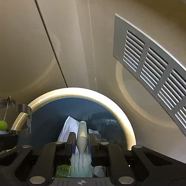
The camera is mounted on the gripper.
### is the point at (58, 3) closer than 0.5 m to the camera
yes

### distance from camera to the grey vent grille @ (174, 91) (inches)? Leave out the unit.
7.0

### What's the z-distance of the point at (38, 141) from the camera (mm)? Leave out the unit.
424

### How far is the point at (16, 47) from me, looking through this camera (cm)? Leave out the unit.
24.5

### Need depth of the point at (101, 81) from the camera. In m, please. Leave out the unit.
0.401

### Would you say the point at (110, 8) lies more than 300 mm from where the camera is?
no

